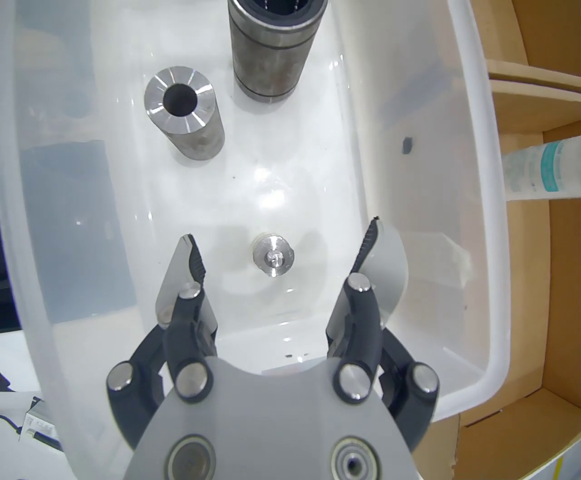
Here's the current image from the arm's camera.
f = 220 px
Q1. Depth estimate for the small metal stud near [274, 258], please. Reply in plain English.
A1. 12.4 centimetres, roughly.

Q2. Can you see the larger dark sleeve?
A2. Yes

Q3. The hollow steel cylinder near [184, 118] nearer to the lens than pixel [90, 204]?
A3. Yes

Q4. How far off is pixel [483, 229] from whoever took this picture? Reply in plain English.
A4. It's about 9.3 centimetres away.

